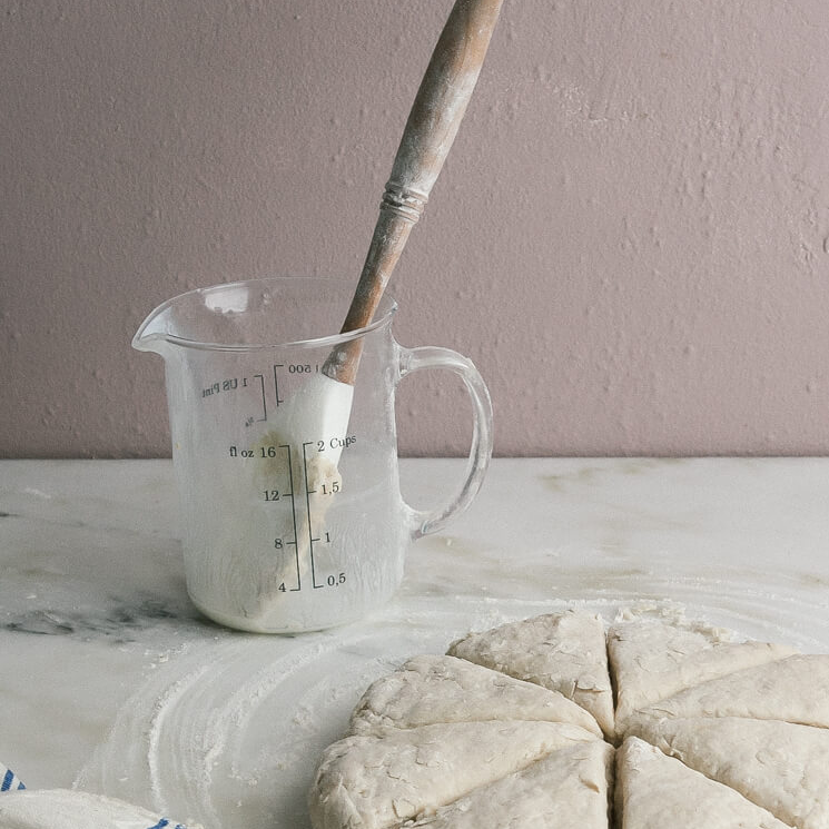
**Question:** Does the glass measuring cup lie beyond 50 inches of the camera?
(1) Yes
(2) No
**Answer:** (2)

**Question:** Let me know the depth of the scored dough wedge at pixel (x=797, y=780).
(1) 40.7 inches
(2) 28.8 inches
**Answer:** (2)

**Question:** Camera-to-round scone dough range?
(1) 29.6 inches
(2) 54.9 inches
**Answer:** (1)

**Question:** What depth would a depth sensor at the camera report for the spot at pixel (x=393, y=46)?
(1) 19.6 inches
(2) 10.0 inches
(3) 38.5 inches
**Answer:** (3)

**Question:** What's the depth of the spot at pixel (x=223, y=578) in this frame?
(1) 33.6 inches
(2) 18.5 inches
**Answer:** (1)

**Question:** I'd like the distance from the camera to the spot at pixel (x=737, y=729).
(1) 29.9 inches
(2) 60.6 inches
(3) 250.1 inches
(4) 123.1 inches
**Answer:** (1)

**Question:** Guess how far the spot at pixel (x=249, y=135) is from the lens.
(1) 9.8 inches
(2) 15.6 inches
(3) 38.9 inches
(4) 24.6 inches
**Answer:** (3)

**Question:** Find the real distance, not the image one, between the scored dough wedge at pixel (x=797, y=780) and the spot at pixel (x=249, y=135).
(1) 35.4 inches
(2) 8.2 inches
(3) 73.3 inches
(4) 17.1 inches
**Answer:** (4)

